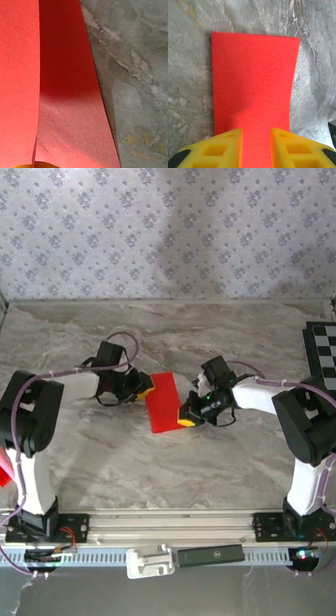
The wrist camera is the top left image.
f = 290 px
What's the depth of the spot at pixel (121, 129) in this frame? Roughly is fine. 3 inches.
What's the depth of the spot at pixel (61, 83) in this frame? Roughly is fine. 4 inches.
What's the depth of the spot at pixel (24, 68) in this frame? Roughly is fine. 4 inches.
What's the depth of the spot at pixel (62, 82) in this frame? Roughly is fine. 4 inches.
